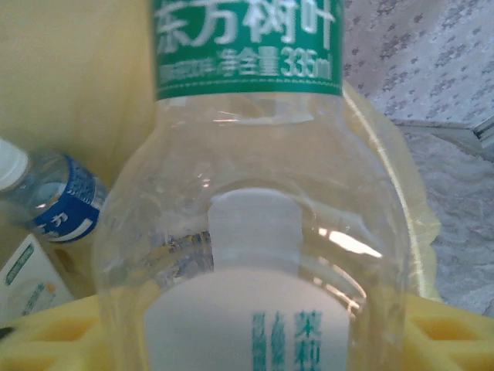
Cropping slivers off the image's lower edge, which object is lost sooner, the green label seen at (247, 46) or the blue-labelled bottle seen at (65, 207)?
Options: the green label | the blue-labelled bottle
the blue-labelled bottle
Looking at a transparency of this image from the side where it reads correctly, is the blue-labelled bottle seen at (65, 207) to the left or right?
Options: left | right
left
If a hand at the photo's centre retreats from the blue-labelled bottle seen at (65, 207), does it go left or right?
Options: right | left
right
